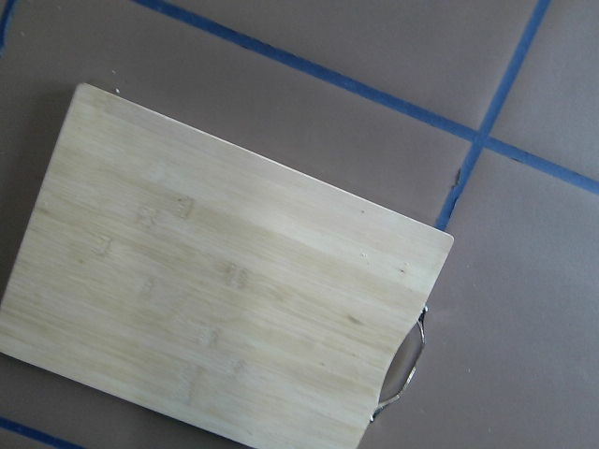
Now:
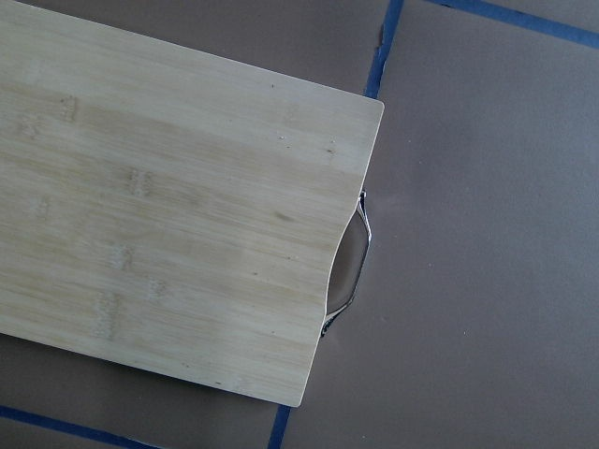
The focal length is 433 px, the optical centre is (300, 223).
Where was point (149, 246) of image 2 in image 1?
[235, 330]
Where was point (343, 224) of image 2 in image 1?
[404, 332]
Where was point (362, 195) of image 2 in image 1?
[424, 309]
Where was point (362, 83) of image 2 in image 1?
[435, 213]
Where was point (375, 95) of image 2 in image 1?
[445, 226]
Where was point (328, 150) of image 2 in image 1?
[402, 270]
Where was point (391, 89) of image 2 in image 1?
[459, 222]
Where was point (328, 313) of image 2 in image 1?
[379, 403]
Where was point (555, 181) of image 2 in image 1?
[583, 315]
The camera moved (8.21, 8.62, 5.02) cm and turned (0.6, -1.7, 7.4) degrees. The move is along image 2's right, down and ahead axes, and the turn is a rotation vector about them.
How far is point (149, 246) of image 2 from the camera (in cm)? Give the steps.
Same point in image 1: (235, 330)
Lens distortion: small
Corrected for the turn = (235, 330) rotated by (-0.6, 1.7, -7.4) degrees = (262, 341)
Disparity in x = 262 − 149 = 113 px
Pixels from centre = 262 − 300 = -38 px
Depth = (focal length × move right − pixels from centre × move ahead) ÷ disparity = (433 × 8.21 − (-38) × 5.02) ÷ 113 = (3554.93 − (-190.76)) ÷ 113 = 3745.69 ÷ 113 = 33.1 cm
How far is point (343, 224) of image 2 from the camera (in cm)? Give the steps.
Same point in image 1: (404, 332)
Lens distortion: small
Corrected for the turn = (404, 332) rotated by (-0.6, 1.7, -7.4) degrees = (432, 322)
Disparity in y = 322 − 224 = 98 px
Pixels from centre = 322 − 223 = 99 px
Depth = (focal length × move down − pixels from centre × move ahead) ÷ disparity = (433 × 8.62 − 99 × 5.02) ÷ 98 = (3732.46 − 496.98) ÷ 98 = 3235.48 ÷ 98 = 33.0 cm
